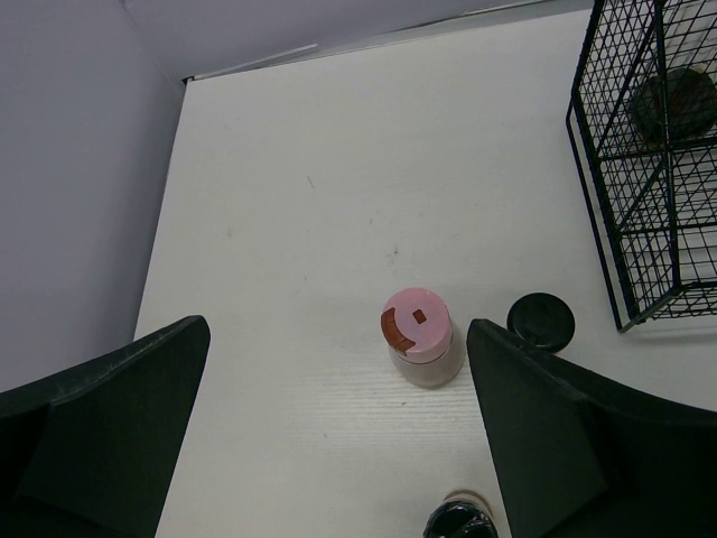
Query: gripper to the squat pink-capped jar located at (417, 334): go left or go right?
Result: Right.
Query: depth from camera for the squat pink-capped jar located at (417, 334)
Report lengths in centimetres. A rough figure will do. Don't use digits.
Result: Twenty-nine centimetres.
